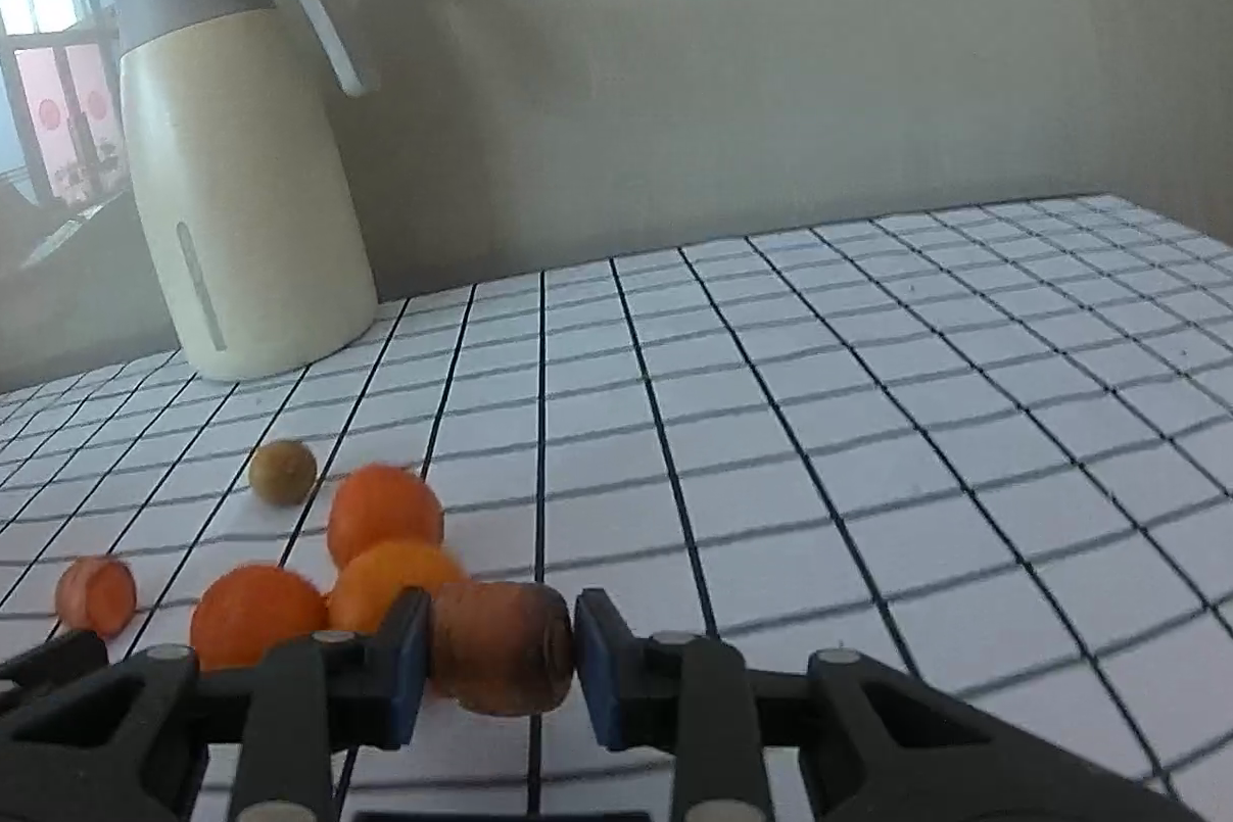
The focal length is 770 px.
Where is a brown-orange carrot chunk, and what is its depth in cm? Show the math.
Pixel: (503, 646)
Edge pixels: (502, 717), (503, 582)
Size in the image = √((503 - 502)² + (717 - 582)²) = 135 px
Real size ≈ 2.4 cm
Depth = focal length · real size / size in the image = 770 · 2.4 / 135 = 13.7 cm
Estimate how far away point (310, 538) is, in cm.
27.3
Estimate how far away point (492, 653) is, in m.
0.125
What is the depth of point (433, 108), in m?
0.493
